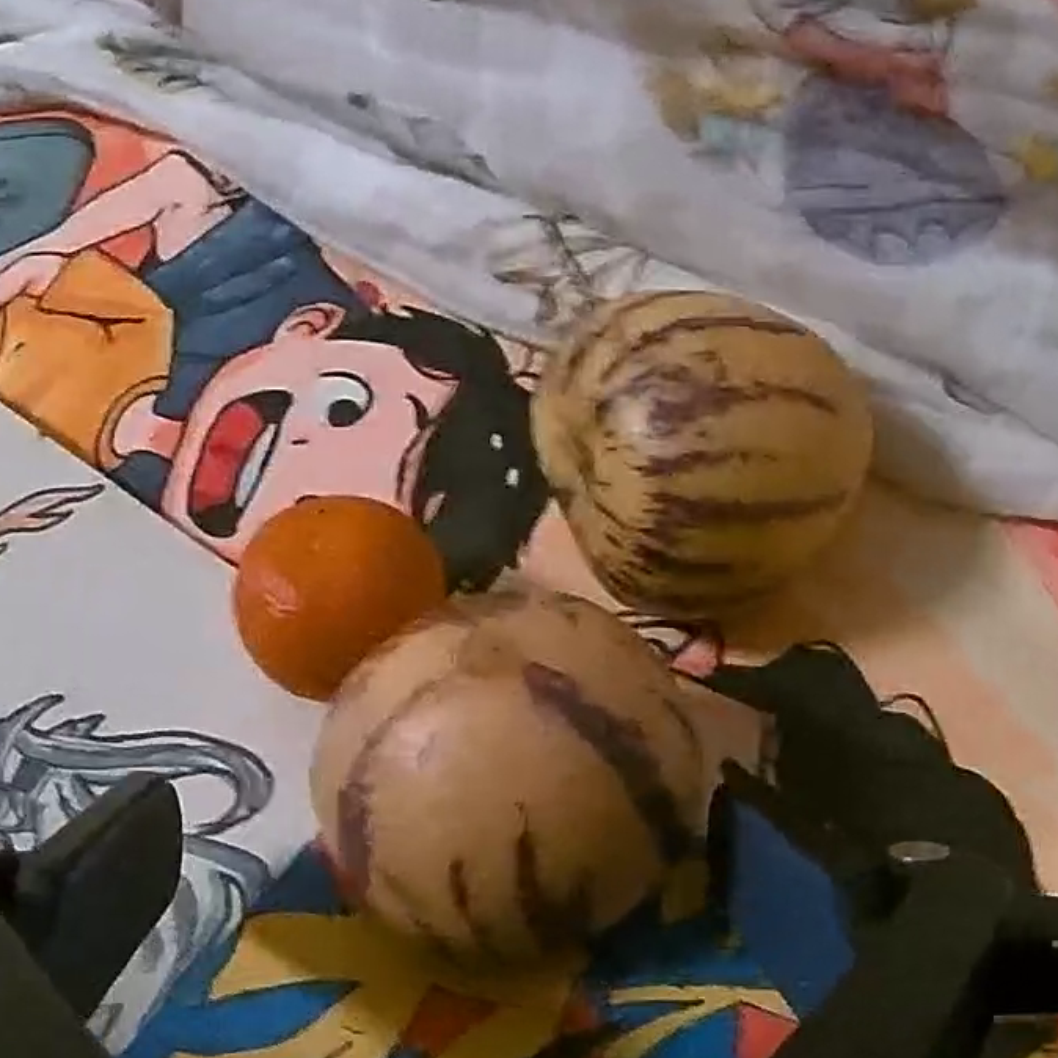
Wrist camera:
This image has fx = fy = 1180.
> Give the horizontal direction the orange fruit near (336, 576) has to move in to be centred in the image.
right
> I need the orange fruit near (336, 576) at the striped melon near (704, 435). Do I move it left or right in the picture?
right
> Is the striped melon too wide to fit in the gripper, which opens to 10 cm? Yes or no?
no
